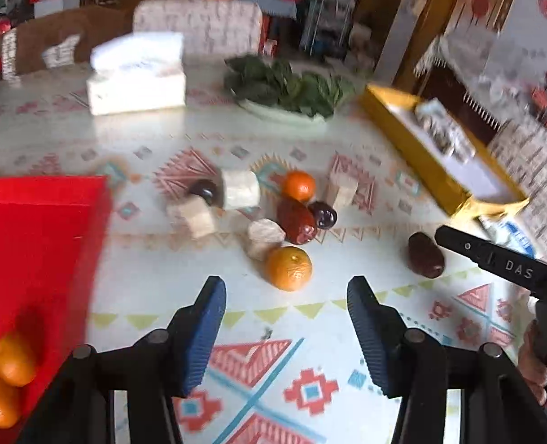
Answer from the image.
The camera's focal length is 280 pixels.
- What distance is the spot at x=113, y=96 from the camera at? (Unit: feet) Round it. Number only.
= 1
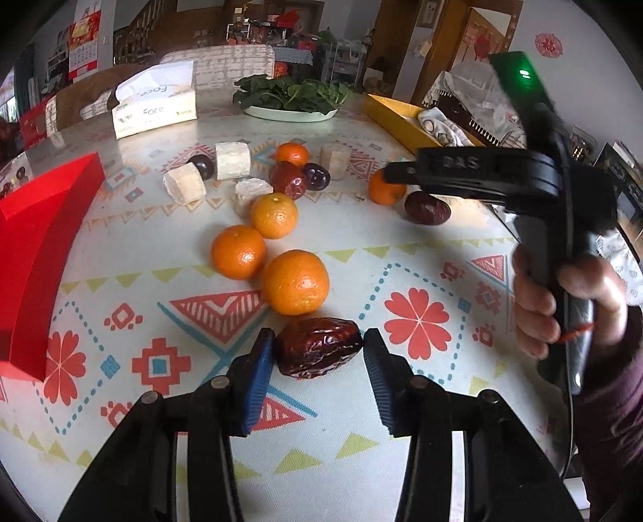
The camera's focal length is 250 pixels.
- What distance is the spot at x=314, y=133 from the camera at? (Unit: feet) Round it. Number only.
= 1
